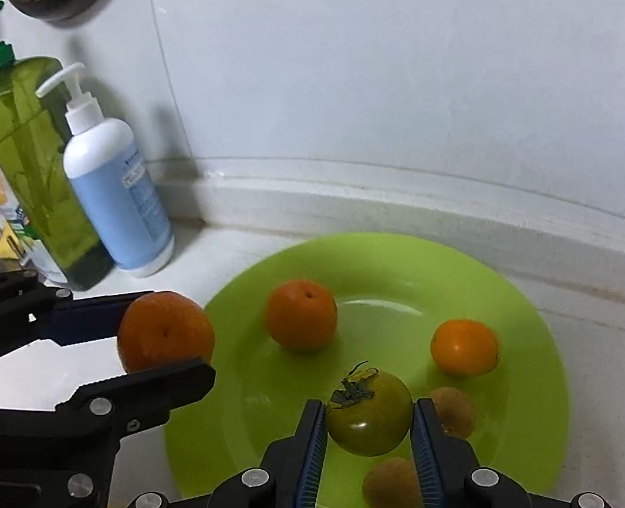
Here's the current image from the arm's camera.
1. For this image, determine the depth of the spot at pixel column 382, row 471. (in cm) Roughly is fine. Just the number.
13
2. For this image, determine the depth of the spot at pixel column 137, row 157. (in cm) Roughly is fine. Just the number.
25
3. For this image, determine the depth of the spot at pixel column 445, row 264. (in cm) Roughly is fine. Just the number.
22
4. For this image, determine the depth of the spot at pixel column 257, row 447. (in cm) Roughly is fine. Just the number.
17
